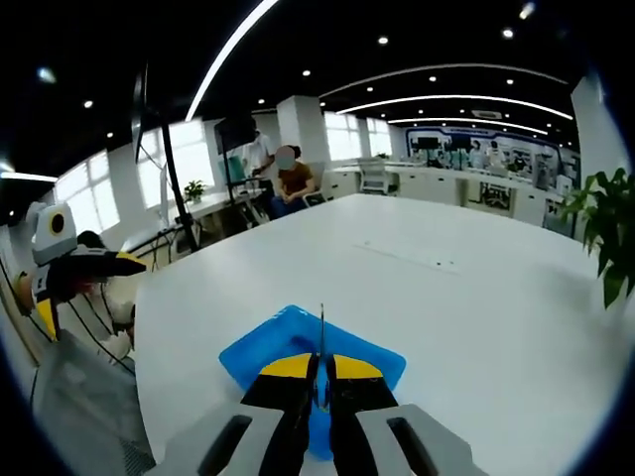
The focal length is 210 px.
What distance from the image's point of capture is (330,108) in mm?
4345

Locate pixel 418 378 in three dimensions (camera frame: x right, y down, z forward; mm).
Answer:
(113, 144, 191)

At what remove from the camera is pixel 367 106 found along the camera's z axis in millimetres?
4116

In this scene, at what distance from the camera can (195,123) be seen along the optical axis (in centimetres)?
303.1

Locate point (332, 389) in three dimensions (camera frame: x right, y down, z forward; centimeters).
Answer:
(0.5, 5.3, 6.9)

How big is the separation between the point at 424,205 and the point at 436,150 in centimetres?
449.4

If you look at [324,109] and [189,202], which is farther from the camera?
[324,109]

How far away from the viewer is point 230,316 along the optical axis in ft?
1.099

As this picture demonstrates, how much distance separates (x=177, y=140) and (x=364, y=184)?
359.7 cm

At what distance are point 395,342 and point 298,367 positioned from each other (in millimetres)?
208

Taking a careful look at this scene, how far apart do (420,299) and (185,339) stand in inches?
15.95

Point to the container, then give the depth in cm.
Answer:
(259, 351), 23.5 cm

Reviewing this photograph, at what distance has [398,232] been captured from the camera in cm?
58.4

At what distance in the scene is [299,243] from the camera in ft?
1.962

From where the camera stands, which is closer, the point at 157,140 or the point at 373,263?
the point at 373,263

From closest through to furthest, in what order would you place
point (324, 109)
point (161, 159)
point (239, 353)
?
point (239, 353)
point (161, 159)
point (324, 109)

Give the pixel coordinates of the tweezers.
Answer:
[322, 338]

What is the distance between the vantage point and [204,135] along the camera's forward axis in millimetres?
3252

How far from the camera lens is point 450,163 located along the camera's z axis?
3.876 m
